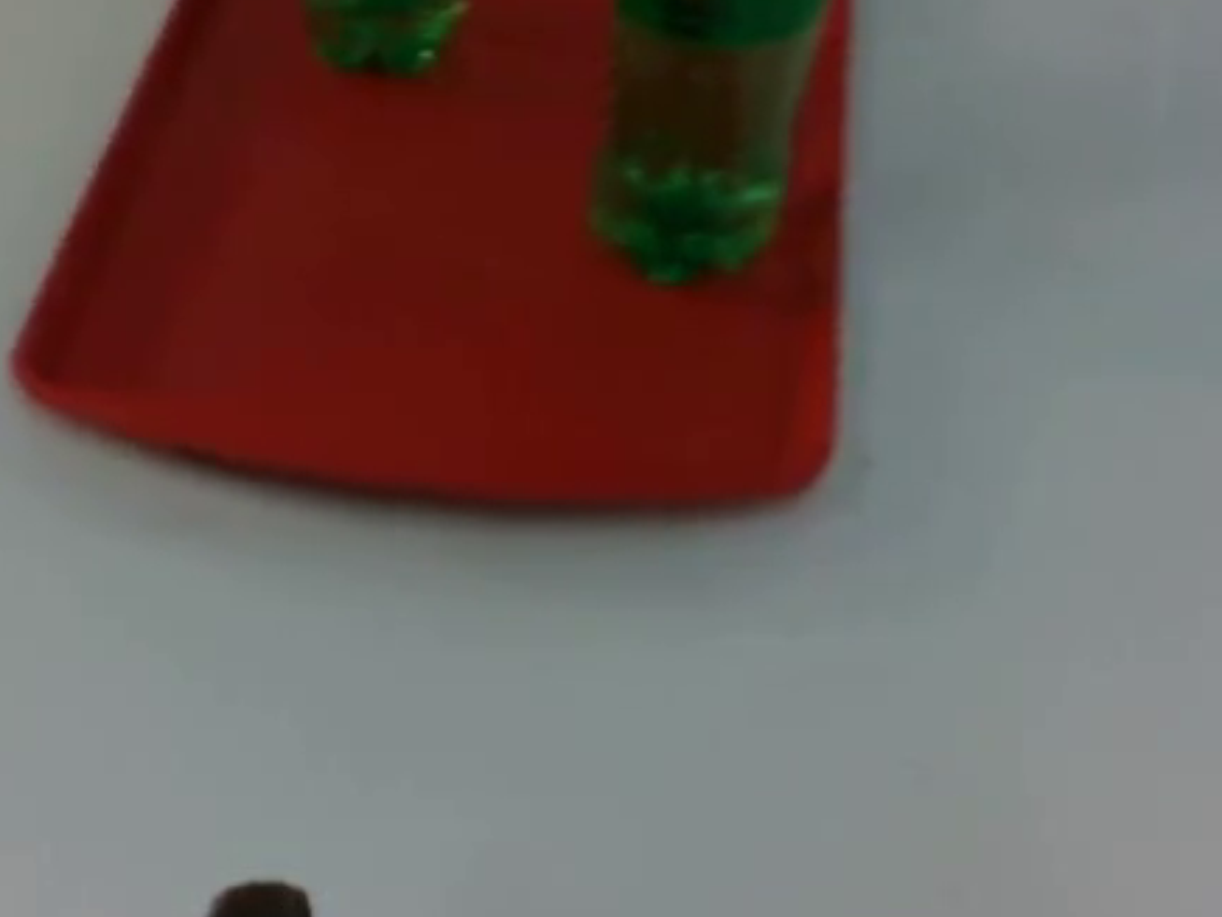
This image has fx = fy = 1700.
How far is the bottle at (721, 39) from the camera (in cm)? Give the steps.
True span ~ 5.8 cm
Edges: (617, 24), (811, 53)
Span in the image = sqrt((811 - 617)**2 + (53 - 24)**2) = 196 px
Depth = focal length * true span / span in the image = 1700 * 5.8 / 196 = 50.3 cm
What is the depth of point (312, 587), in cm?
49.1
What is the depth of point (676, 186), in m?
0.544
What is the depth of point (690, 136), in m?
0.528
